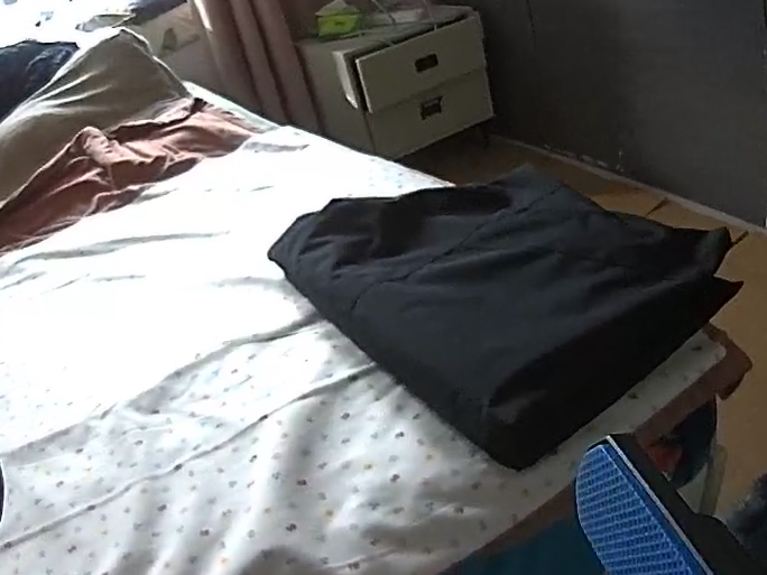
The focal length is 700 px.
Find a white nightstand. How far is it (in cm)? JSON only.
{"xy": [399, 87], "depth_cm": 178.1}
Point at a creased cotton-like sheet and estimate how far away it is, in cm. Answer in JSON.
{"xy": [219, 482], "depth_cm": 53.6}
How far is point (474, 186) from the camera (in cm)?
70.8
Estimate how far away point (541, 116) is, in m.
1.798
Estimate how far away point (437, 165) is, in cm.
193.5
